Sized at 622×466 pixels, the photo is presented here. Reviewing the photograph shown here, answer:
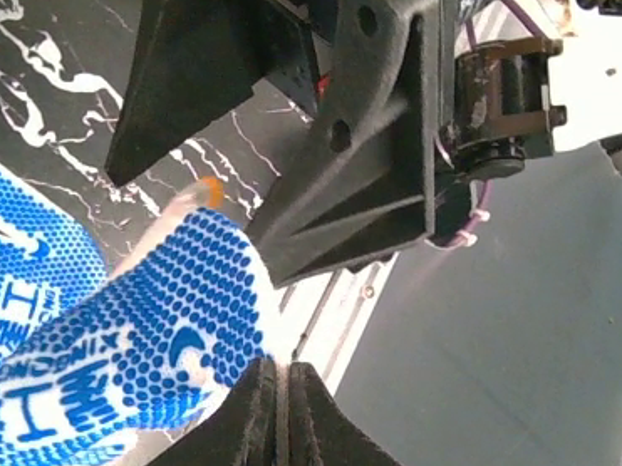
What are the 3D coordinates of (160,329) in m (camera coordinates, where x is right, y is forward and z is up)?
(-0.040, 0.171, -0.026)

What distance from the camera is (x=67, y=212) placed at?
1.260 ft

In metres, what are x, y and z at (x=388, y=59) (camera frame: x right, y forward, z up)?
(0.018, 0.162, 0.041)

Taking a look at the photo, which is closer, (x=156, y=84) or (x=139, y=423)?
(x=139, y=423)

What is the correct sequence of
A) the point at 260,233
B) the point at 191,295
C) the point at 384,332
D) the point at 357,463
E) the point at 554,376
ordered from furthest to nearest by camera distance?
1. the point at 554,376
2. the point at 384,332
3. the point at 260,233
4. the point at 191,295
5. the point at 357,463

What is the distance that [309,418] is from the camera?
102mm

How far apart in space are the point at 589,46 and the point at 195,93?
0.289 m

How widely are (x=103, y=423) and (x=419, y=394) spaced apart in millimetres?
406

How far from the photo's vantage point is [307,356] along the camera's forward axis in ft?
1.575

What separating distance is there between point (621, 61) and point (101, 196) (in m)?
0.332

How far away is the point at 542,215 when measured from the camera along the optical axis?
69.5 cm

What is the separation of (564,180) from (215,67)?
564mm

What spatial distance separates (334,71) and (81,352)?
0.345ft

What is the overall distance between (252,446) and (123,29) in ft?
1.269

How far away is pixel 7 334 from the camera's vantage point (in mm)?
346

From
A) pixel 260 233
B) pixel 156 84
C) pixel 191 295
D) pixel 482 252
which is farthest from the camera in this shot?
pixel 482 252

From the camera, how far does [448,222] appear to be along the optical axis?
59.8 centimetres

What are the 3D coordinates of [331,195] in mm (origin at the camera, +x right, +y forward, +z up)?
(6, 207, 11)

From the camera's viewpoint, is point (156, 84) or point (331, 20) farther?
point (156, 84)

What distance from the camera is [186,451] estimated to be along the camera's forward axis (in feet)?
0.286

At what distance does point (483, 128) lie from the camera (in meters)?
0.453

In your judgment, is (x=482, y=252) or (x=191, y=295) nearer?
(x=191, y=295)

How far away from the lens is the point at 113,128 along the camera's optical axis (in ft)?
1.345
